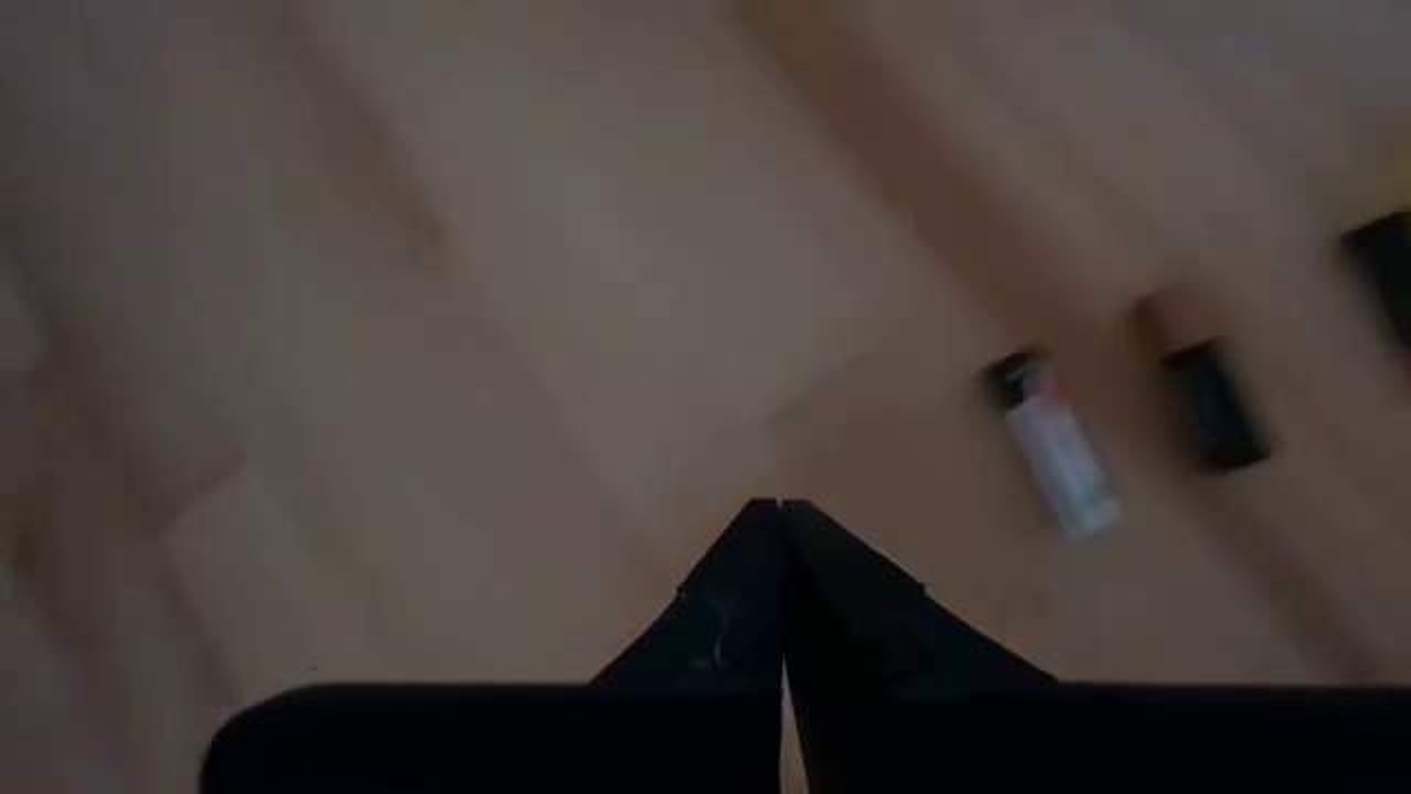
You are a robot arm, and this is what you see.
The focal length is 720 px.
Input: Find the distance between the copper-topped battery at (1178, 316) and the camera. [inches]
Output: 7.2
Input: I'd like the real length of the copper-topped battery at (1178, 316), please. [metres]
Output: 0.049
